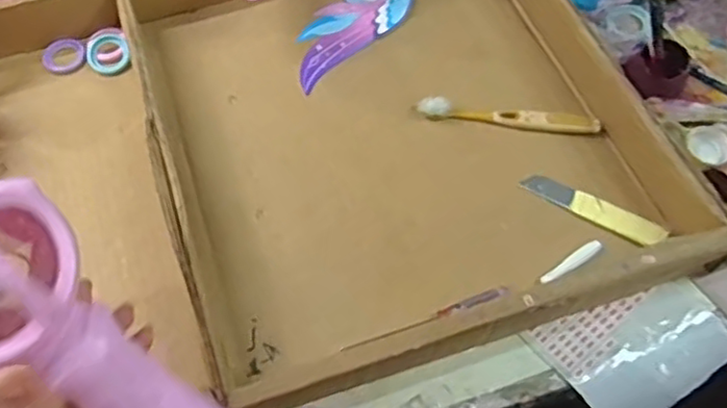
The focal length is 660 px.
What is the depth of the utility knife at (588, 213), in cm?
49.2
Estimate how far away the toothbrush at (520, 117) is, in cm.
53.1
